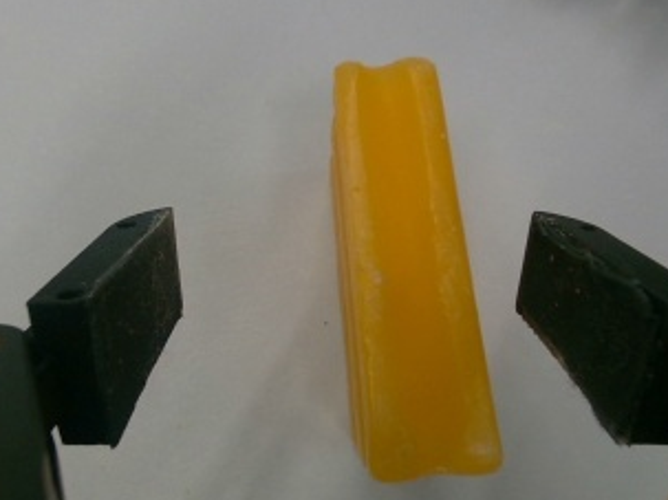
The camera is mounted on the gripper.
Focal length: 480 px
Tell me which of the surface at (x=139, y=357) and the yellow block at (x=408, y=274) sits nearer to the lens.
The surface at (x=139, y=357) is the nearer one.

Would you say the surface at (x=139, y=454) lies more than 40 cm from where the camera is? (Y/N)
N.

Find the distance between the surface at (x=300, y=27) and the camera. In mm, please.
Estimated at 219 mm.

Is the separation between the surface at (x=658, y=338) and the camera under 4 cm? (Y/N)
N.

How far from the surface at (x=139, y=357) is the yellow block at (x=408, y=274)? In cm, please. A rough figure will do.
They're about 6 cm apart.

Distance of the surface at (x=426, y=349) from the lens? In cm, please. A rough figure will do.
Looks like 11 cm.

